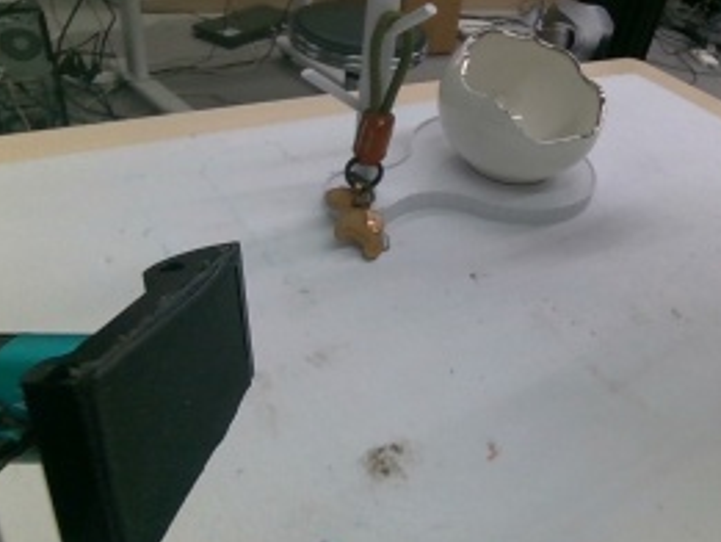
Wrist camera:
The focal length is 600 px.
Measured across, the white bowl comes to 0.126 m.
